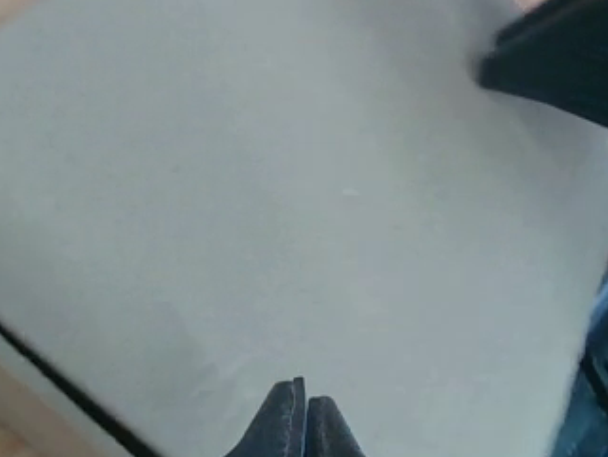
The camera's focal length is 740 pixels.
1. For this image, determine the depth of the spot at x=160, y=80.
Roughly 22.0 centimeters.
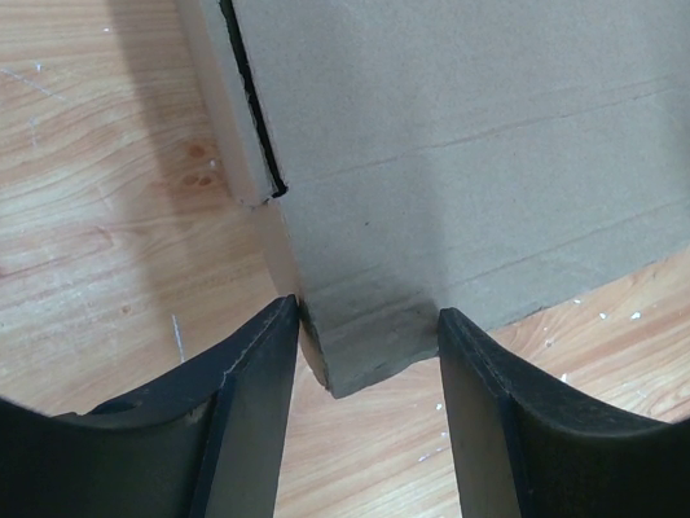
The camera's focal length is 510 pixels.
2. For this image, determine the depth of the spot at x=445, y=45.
Roughly 15.3 centimeters.
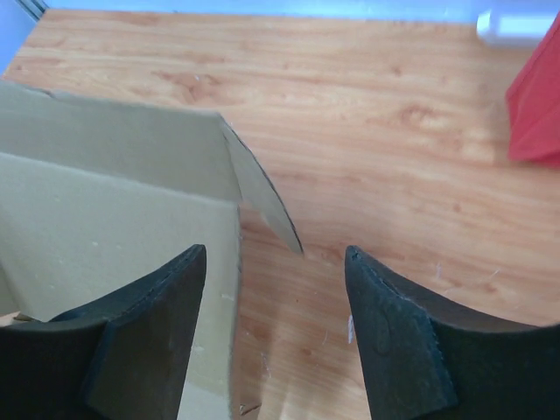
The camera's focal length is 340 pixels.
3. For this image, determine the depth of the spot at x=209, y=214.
Roughly 20.0 centimeters.
